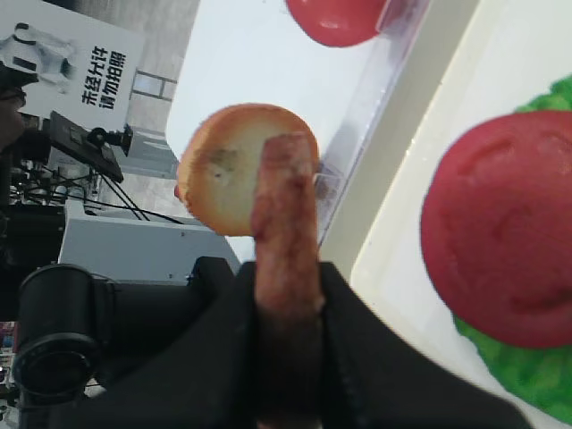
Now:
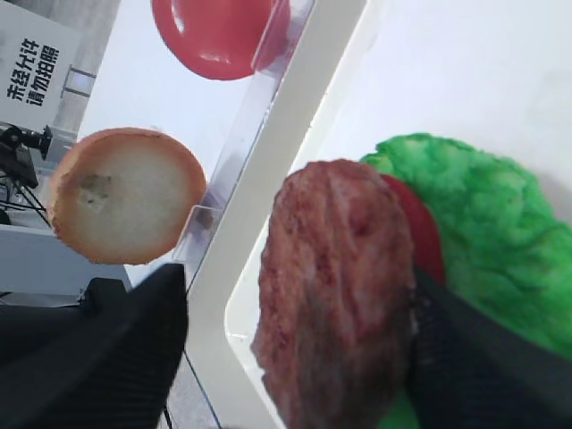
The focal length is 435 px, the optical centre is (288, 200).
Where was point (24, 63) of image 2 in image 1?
[95, 69]
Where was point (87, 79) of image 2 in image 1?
[149, 80]
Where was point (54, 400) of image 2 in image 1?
on the gripper
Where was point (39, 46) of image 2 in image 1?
[108, 52]
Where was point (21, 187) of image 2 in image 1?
[109, 183]
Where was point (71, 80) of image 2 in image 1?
[137, 82]
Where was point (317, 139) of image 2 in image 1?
[450, 96]
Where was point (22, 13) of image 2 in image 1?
[91, 22]
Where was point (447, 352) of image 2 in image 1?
on the gripper
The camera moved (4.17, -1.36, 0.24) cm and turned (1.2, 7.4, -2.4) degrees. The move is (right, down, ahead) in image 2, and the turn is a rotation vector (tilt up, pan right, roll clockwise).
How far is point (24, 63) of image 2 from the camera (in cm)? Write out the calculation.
Same point in image 1: (95, 69)
Lens distortion: small
Corrected for the turn = (95, 69) rotated by (-1.2, -7.4, 2.4) degrees = (31, 61)
Parallax in x = 31 - 24 = 7 px, too small to triangulate
Depth by eye ~ 276.9 cm
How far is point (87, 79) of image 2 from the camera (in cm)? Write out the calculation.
Same point in image 1: (149, 80)
Lens distortion: small
Corrected for the turn = (149, 80) rotated by (-1.2, -7.4, 2.4) degrees = (90, 77)
Parallax in x = 90 - 87 = 3 px, too small to triangulate
Depth by eye ~ 321.4 cm
